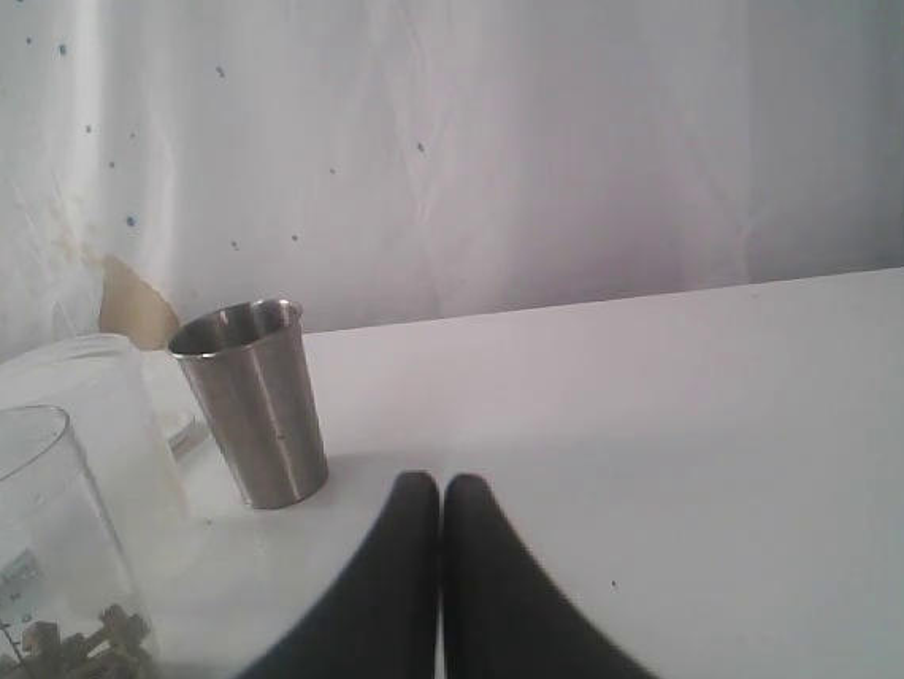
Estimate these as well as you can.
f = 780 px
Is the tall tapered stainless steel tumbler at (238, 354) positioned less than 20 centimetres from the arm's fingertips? no
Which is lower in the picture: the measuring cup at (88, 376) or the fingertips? The fingertips are lower in the picture.
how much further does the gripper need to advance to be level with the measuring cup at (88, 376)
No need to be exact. The measuring cup at (88, 376) is 31 centimetres ahead.
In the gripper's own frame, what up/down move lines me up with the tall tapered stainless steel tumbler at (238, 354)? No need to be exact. It's 9 centimetres down in the gripper's frame.
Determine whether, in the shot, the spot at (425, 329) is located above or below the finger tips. In the shot, the spot at (425, 329) is above the finger tips.
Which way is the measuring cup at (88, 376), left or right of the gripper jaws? Going by the photo, left.
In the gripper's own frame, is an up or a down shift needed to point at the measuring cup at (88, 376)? Go down.
